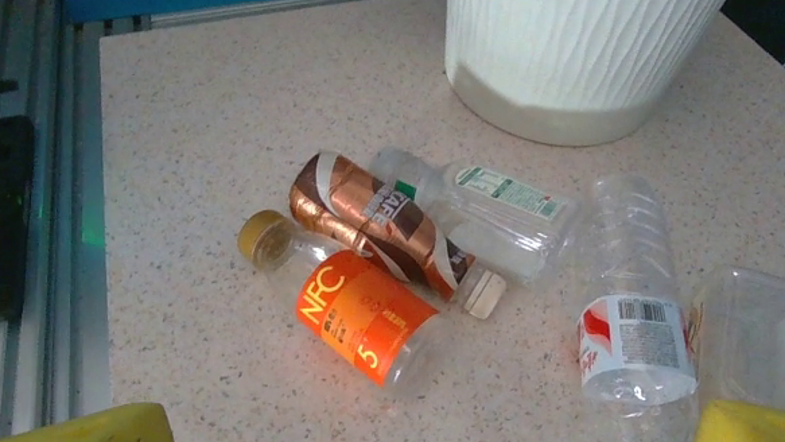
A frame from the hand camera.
From the camera's view, if a tape measure were pulled out from the orange-label bottle seen at (x=357, y=318) to reach the gripper, which way would it extend, right or left?
[A] right
[B] left
=> [A]
If you rotated this photo by 180 degrees, would the crushed coppery bottle seen at (x=381, y=223) be the lower of the two, compared with the orange-label bottle seen at (x=357, y=318)?
[A] yes
[B] no
=> [A]
